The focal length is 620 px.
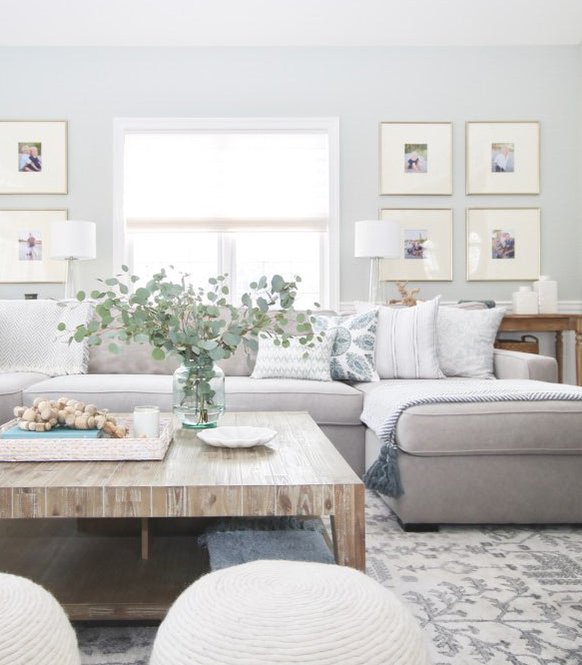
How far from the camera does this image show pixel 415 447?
2155mm

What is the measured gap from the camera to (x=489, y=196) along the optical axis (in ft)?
15.2

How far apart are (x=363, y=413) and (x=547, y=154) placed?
10.0 feet

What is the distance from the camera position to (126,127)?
452 cm

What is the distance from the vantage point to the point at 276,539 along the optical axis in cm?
165

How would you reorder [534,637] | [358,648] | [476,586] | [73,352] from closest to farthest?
1. [358,648]
2. [534,637]
3. [476,586]
4. [73,352]

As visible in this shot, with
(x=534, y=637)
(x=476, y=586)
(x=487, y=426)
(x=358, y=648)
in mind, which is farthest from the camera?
(x=487, y=426)

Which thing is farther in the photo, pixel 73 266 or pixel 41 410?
pixel 73 266

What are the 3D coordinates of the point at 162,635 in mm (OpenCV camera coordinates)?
(-186, 438, 893)

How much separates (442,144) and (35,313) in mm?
3094

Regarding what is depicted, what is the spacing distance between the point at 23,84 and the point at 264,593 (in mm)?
4645

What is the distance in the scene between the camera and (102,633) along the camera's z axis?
1.42 metres

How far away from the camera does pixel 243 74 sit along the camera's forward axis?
4553mm

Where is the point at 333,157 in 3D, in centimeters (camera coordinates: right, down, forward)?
(32, -129, 457)

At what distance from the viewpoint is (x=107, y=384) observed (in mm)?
2727

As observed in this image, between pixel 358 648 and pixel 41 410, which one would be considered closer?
pixel 358 648

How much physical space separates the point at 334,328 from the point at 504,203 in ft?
7.37

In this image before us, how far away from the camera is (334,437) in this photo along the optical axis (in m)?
2.72

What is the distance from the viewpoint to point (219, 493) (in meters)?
1.29

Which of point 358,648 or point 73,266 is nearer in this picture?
point 358,648

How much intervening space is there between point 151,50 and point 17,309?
92.1 inches

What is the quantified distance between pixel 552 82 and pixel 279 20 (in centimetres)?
208

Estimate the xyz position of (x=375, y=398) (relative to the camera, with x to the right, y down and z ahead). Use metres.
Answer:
(0.35, 0.28, 2.57)
